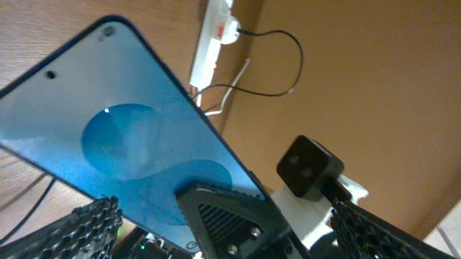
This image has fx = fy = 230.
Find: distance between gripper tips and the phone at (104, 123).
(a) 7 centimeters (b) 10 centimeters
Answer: (a)
